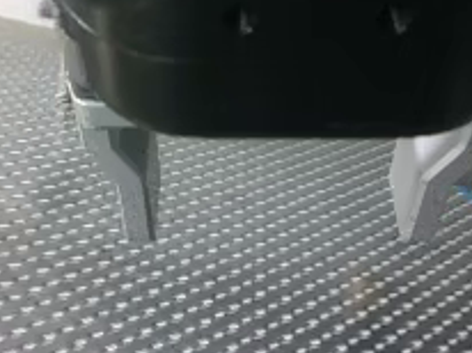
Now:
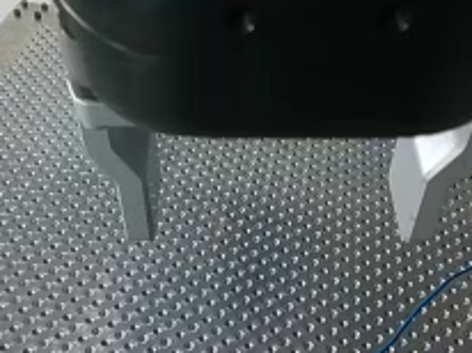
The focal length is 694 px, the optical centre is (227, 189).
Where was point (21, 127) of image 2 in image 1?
out of view
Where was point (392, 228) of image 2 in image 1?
[379, 313]
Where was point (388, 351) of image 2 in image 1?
out of view
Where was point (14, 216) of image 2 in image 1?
out of view
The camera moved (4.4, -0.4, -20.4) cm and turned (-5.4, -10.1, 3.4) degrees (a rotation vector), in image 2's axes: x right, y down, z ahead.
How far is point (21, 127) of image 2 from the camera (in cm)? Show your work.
In image 1: out of view, so can't triangulate
Depth by eye ≈ 81.3 cm
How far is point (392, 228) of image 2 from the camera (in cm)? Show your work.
In image 1: (379, 313)
Lens distortion: small
Corrected for the turn = (379, 313) rotated by (5.4, 10.1, -3.4) degrees = (517, 238)
Shift in x = 517 − 392 = 125 px
Pixels from centre = 517 − 227 = 290 px
Depth = (focal length × move right − pixels from centre × move ahead) ÷ shift = (694 × 4.4 − 290 × (-20.4)) ÷ 125 = (3053.6 − (-5916)) ÷ 125 = 8969.6 ÷ 125 = 71.8 cm
